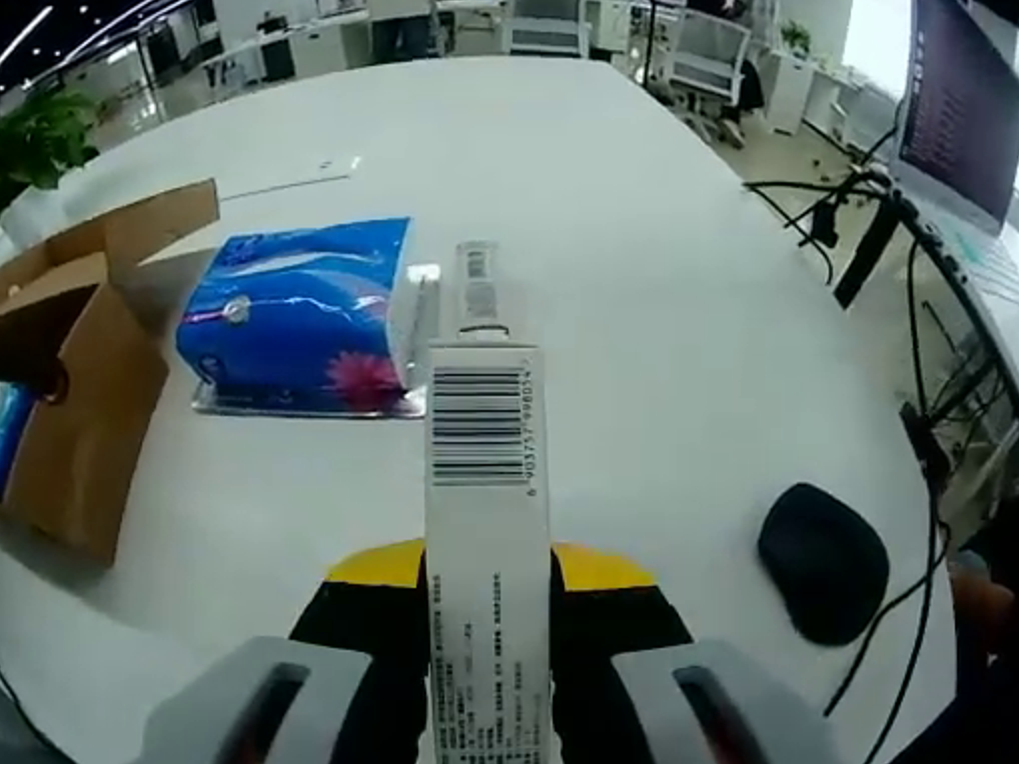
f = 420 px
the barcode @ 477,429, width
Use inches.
Best guess: 0.8 in.

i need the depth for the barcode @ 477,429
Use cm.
Roughly 9.7 cm from the viewpoint.

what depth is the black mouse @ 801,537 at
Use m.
It's about 0.150 m away.

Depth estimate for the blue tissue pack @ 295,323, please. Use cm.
Close to 19.5 cm.

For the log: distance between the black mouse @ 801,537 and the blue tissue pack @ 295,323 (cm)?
Straight line: 27.7 cm.

